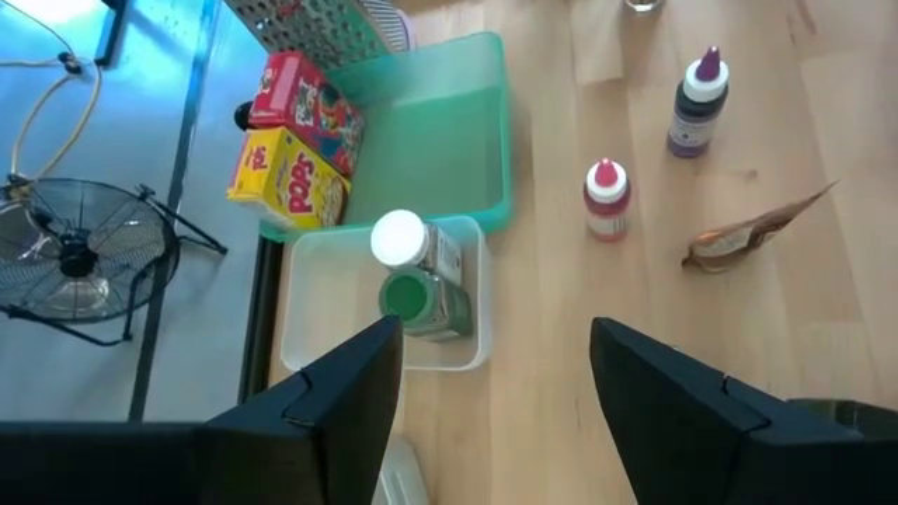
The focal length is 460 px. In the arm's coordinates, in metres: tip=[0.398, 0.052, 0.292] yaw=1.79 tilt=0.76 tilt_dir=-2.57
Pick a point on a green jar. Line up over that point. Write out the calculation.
Green jar: at (428, 302)
Where the gripper would land: (582, 398)
Gap right in the picture ≈ -0.093 m
Gap up in the picture ≈ 0.063 m
Picture right, in the arm's axes = (cos(yaw), sin(yaw)) = (cos(1.79), sin(1.79)) = (-0.217, 0.976)
Picture up, in the arm's axes = (-sin(yaw), cos(yaw)) = (-0.976, -0.217)
Move = gap right * picture right + gap up * picture up = -0.093 * (-0.217, 0.976) + 0.063 * (-0.976, -0.217) = (-0.041, -0.104) m
Goal = tip + move = (0.398, 0.052) + (-0.041, -0.104) = (0.357, -0.052) m
Length of the move = sqrt((-0.041)^2 + (-0.104)^2) = 0.112 m
Lined up already (within 0.02 m)? 0.112 >= 0.02, so no
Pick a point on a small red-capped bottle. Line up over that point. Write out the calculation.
Small red-capped bottle: at (606, 188)
Where the gripper would land: (582, 398)
Gap right in the picture ≈ 0.037 m
Gap up in the picture ≈ 0.136 m
Picture right, in the arm's axes = (cos(yaw), sin(yaw)) = (cos(1.79), sin(1.79)) = (-0.217, 0.976)
Picture up, in the arm's axes = (-sin(yaw), cos(yaw)) = (-0.976, -0.217)
Move = gap right * picture right + gap up * picture up = 0.037 * (-0.217, 0.976) + 0.136 * (-0.976, -0.217) = (-0.141, 0.007) m
Goal = tip + move = (0.398, 0.052) + (-0.141, 0.007) = (0.257, 0.059) m
Length of the move = sqrt((-0.141)^2 + 0.007^2) = 0.141 m
Lined up already (within 0.02 m)? 0.141 >= 0.02, so no
